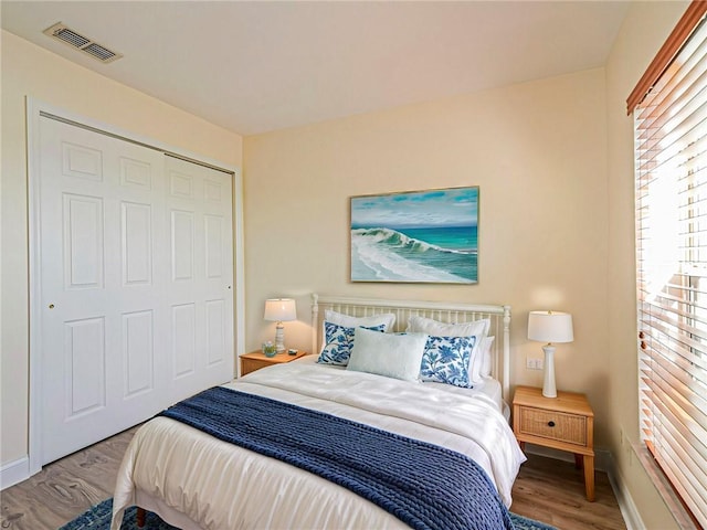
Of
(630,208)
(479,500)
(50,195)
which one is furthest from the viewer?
(50,195)

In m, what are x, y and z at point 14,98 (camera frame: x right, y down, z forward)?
(-2.11, -1.04, 2.38)

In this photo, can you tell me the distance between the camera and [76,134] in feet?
8.93

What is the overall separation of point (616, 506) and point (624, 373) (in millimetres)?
740

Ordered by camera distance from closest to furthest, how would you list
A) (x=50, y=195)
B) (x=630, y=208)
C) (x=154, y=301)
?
(x=630, y=208) → (x=50, y=195) → (x=154, y=301)

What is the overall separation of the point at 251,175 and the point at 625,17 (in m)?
3.29

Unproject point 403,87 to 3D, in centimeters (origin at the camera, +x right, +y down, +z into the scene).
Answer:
(39, -137, 294)

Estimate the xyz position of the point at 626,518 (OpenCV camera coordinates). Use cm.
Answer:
(144, 133, 200)

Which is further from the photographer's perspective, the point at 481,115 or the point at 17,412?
the point at 481,115

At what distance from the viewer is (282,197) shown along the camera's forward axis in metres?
3.89

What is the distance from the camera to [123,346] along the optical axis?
3031mm

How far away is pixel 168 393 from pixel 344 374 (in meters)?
1.83

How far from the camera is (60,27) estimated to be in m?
2.25

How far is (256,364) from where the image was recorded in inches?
140

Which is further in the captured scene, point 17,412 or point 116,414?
point 116,414

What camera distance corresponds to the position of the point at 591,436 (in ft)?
7.38

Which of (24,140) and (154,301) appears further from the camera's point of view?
(154,301)

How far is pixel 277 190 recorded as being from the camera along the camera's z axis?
3920mm

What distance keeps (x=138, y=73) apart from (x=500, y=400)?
3465mm

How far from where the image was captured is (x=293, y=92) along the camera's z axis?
304 cm

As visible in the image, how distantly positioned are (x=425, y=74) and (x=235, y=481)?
2.73 metres

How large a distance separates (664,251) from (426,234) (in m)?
1.69

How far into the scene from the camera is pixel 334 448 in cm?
159
